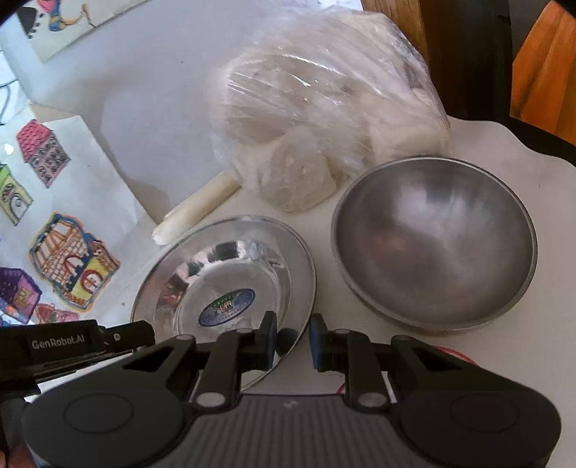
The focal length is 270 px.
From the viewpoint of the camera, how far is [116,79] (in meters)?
0.192

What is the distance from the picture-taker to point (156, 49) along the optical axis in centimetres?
20.5

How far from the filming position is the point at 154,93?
0.742ft

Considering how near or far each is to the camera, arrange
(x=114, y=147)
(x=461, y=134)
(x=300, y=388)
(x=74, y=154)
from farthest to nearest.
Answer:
1. (x=461, y=134)
2. (x=114, y=147)
3. (x=74, y=154)
4. (x=300, y=388)

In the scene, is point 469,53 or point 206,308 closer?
point 206,308

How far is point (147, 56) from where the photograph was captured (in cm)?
20.2

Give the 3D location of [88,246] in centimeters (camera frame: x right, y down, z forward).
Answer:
(-20.8, 1.0, 23.3)

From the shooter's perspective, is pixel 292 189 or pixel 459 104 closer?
pixel 292 189

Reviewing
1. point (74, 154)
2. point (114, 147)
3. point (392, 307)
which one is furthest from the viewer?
point (114, 147)

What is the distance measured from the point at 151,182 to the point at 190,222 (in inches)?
2.43

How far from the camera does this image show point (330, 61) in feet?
0.537

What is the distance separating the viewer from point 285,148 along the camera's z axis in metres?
0.212

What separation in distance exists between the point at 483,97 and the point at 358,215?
0.506m

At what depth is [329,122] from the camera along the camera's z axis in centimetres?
20.1

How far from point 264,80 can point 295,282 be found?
14.4cm

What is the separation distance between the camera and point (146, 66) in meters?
0.207

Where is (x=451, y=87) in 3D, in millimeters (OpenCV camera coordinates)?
(262, -244, 344)

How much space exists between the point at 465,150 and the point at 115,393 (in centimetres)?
31.9

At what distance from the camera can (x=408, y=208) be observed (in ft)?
0.574

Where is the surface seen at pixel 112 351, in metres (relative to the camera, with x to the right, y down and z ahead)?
(-0.104, 0.067, 0.127)

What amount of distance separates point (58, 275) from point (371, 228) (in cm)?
30.4

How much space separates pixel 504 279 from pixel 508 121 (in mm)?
510

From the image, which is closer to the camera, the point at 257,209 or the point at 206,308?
the point at 206,308
